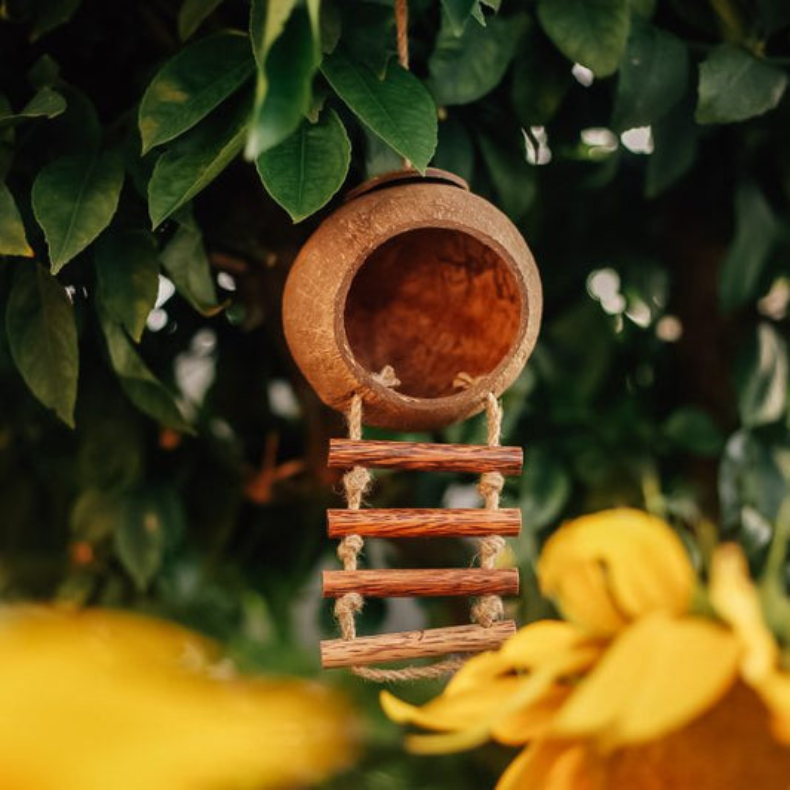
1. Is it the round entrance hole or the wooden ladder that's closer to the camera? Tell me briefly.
The wooden ladder, by the look of it.
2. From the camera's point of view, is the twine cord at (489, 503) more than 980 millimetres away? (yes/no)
No
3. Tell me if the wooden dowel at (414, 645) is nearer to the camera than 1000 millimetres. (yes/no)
Yes
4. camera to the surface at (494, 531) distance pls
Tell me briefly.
I'd estimate 716 millimetres.
